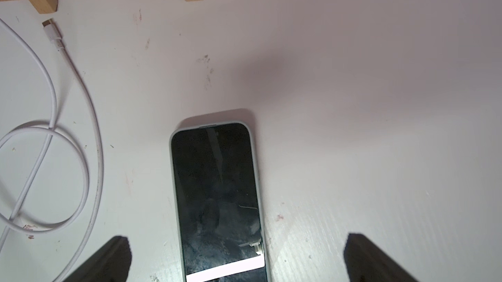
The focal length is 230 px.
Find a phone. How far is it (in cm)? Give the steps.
Pixel: (214, 166)
Edges: (178, 225), (262, 216)
Apparent size = √((262 − 178)² + (225 − 216)²) = 84 px
Physical size ≈ 7.3 cm
Distance from the camera = focal length × physical size ÷ apparent size = 230 × 7.3 ÷ 84 = 20.0 cm
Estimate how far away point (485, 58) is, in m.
0.18
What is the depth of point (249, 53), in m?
0.21
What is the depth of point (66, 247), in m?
0.23
